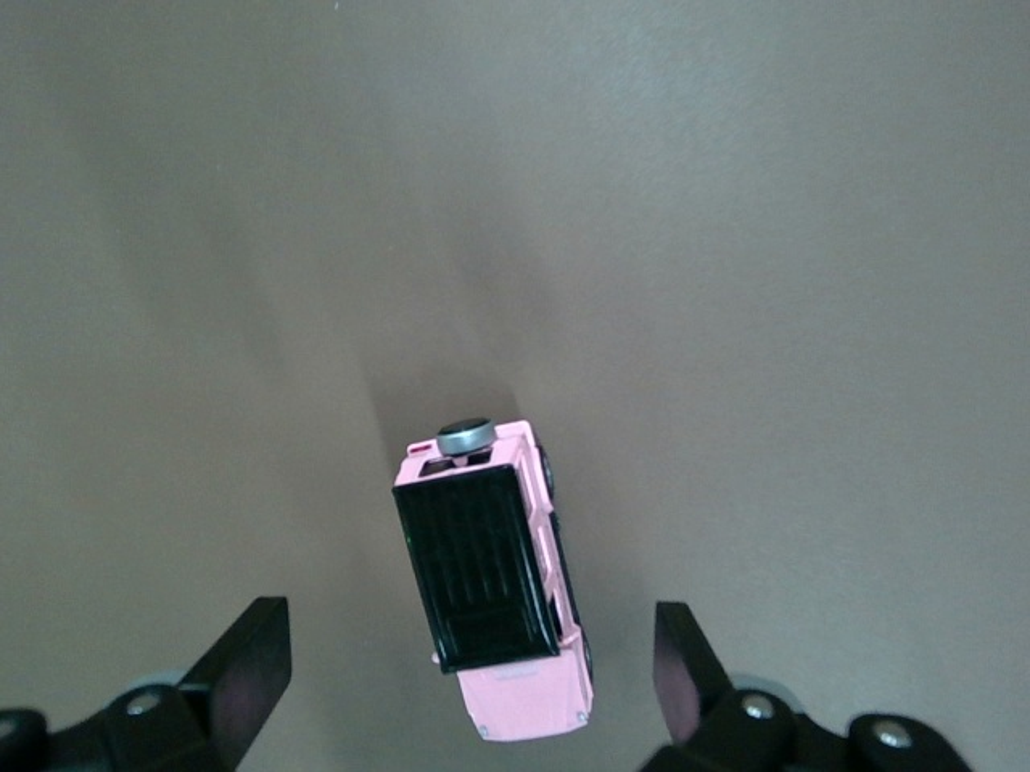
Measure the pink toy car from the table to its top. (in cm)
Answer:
6.4 cm.
